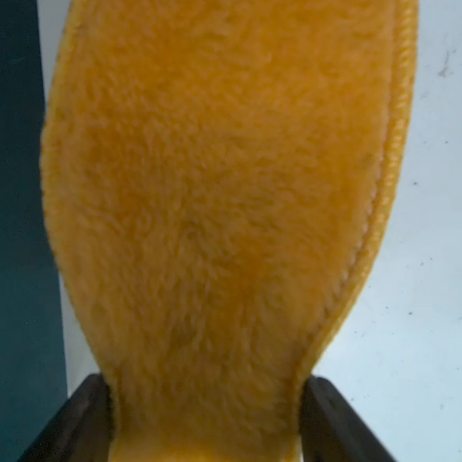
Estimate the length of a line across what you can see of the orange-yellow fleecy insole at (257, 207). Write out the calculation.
True size ≈ 7.4 cm
Opposite edges: (44, 201), (389, 212)
Size in pixels = √((389 − 44)² + (212 − 201)²) = 345 px
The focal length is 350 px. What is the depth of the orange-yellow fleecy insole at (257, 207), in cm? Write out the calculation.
Depth = focal length × true size ÷ size in pixels = 350 × 7.4 ÷ 345 = 7.5 cm
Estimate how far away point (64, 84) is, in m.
0.071
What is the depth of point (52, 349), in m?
0.150
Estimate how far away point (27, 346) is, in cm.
15.0
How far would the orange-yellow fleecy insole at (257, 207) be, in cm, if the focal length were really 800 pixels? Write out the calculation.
Depth = focal length × true size ÷ size in pixels = 800 × 7.4 ÷ 345 = 17.2 cm
